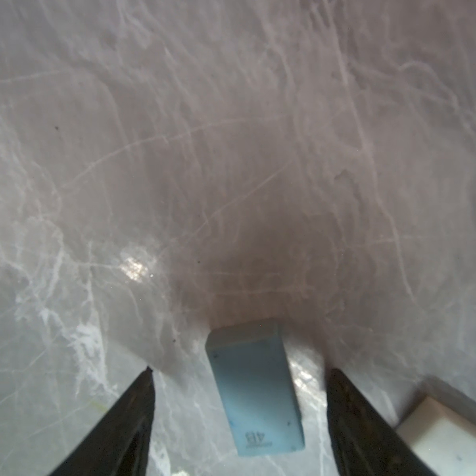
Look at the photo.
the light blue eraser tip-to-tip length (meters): 0.046
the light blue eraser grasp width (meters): 0.026
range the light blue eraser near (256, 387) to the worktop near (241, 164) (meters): 0.069
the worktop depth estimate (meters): 0.083
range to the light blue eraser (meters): 0.089
